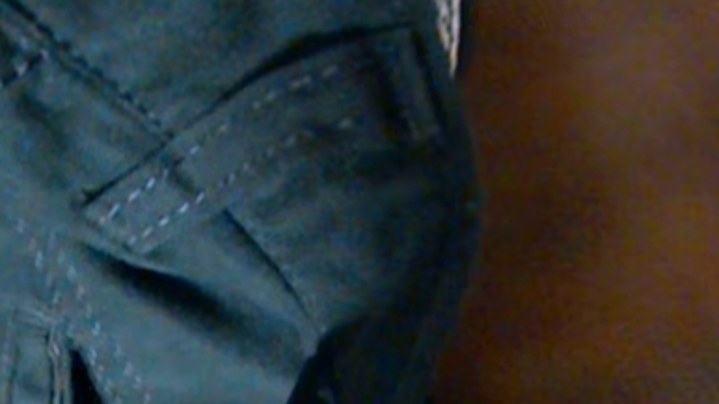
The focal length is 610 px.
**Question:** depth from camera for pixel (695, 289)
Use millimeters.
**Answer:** 68 millimeters.

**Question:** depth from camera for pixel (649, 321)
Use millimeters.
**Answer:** 71 millimeters.

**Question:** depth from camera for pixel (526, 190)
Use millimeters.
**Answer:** 74 millimeters.

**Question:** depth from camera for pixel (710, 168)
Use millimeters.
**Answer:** 65 millimeters.

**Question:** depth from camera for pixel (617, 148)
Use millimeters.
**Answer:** 68 millimeters.

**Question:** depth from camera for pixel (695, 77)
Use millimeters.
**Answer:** 63 millimeters.

